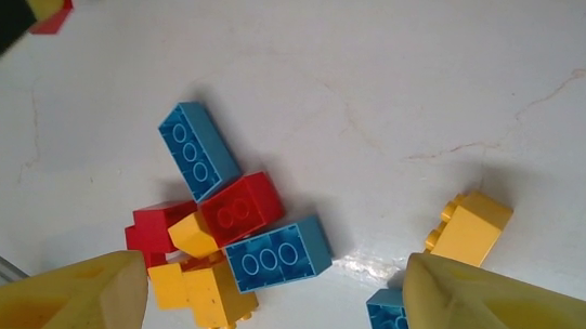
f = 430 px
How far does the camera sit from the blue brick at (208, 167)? 285 mm
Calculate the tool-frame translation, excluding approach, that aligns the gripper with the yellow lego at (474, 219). right: 83 mm, down: 43 mm
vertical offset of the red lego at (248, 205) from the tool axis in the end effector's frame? down: 93 mm
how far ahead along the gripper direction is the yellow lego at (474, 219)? 71 mm
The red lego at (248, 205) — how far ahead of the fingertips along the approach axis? 144 mm
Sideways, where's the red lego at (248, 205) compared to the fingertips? left: 16 mm
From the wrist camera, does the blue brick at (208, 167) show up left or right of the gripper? left
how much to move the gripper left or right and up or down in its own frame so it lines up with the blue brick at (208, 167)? left: 44 mm, down: 83 mm
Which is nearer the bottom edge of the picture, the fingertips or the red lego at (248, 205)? the fingertips
